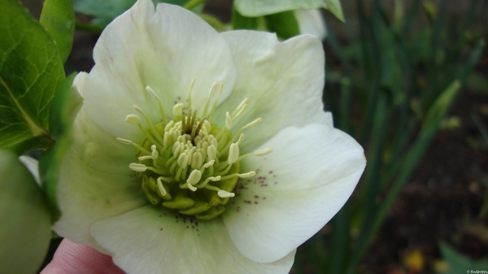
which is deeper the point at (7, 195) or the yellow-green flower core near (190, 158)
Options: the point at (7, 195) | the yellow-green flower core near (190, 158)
the yellow-green flower core near (190, 158)
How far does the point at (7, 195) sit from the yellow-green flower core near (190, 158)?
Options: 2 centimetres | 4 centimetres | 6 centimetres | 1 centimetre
4 centimetres
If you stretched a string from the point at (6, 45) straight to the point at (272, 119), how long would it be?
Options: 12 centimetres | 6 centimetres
6 centimetres
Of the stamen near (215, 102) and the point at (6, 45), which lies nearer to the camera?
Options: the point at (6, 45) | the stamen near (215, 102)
the point at (6, 45)
